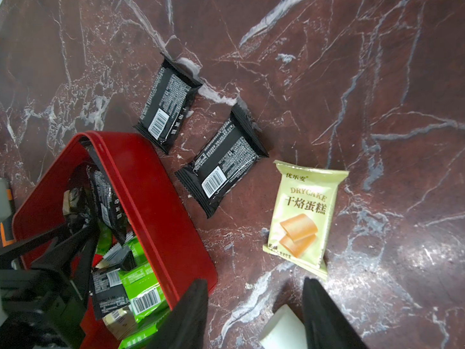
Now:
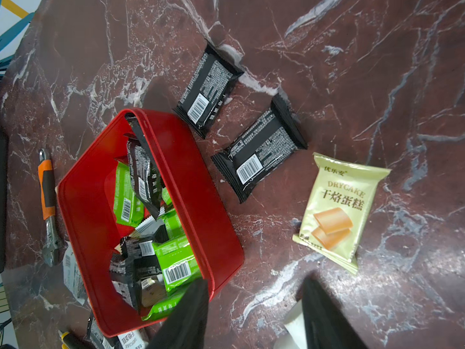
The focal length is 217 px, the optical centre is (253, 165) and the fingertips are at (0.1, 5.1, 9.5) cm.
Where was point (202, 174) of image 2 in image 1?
[167, 192]
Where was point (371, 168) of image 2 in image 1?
[331, 171]
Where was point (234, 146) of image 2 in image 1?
[197, 160]
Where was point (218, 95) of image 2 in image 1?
[178, 109]
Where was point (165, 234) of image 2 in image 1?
[133, 261]
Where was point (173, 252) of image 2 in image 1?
[141, 279]
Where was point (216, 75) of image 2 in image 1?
[175, 88]
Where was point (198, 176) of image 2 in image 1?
[162, 195]
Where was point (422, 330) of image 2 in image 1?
[394, 329]
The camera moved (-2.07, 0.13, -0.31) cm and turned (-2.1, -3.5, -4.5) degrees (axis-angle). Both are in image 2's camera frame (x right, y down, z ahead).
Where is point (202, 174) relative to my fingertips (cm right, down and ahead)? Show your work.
In image 1: (167, 192)
Lens distortion: small
With the camera's turn undone = (167, 192) rotated by (2.1, 3.5, 4.5) degrees = (181, 177)
Disparity in x = 181 - 202 = -21 px
Pixels from centre = 181 - 253 = -72 px
Depth = (focal length * move right - pixels from centre * move ahead) / disparity = (217 * (-2.07) - (-72) * (-0.31)) / (-21) = (-449.19 - 22.32) / (-21) = -471.51 / (-21) = 22.5 cm
Right of the camera = (x - centre x) * depth / focal length = (202 - 253) * 22.5 / 217 = -5.3 cm
Down from the camera = (y - centre y) * depth / focal length = (174 - 165) * 22.5 / 217 = 0.9 cm
Offset = (right, down, depth) - fingertips = (-5.3, 0.9, 22.5) - (0.1, 5.1, 9.5) = (-5.4, -4.2, 13.0) cm
Between the fingers? no
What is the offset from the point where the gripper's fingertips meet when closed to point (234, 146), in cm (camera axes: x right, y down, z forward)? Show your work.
In image 1: (197, 160)
Lens distortion: small
With the camera's turn undone = (197, 160) rotated by (2.1, 3.5, 4.5) degrees = (212, 148)
Disparity in x = 212 - 234 = -22 px
Pixels from centre = 212 - 253 = -41 px
Depth = (focal length * move right - pixels from centre * move ahead) / disparity = (217 * (-2.07) - (-41) * (-0.31)) / (-22) = (-449.19 - 12.71) / (-22) = -461.9 / (-22) = 21.0 cm
Right of the camera = (x - centre x) * depth / focal length = (234 - 253) * 21.0 / 217 = -1.8 cm
Down from the camera = (y - centre y) * depth / focal length = (146 - 165) * 21.0 / 217 = -1.8 cm
Offset = (right, down, depth) - fingertips = (-1.8, -1.8, 21.0) - (0.1, 5.1, 9.5) = (-1.9, -6.9, 11.5) cm
Between the fingers? no
